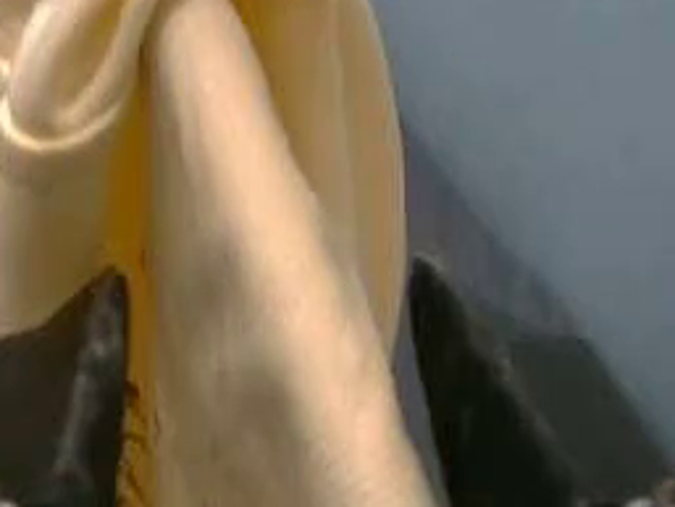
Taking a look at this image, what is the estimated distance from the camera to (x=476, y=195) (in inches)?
32.15

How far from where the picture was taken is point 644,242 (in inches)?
27.51

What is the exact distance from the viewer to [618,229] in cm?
71.5

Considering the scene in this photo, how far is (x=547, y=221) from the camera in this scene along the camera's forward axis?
76.3cm
